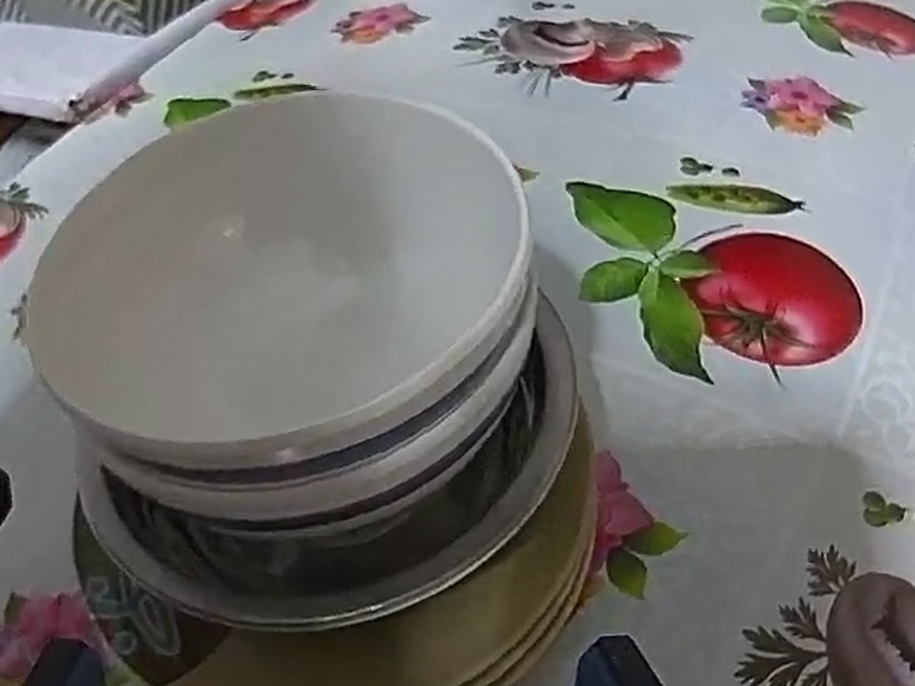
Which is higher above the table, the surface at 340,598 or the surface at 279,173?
the surface at 279,173
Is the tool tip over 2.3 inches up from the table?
yes
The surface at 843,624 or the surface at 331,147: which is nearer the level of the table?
the surface at 843,624
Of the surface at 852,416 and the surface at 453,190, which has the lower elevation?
the surface at 852,416
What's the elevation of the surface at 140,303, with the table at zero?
3.9 inches
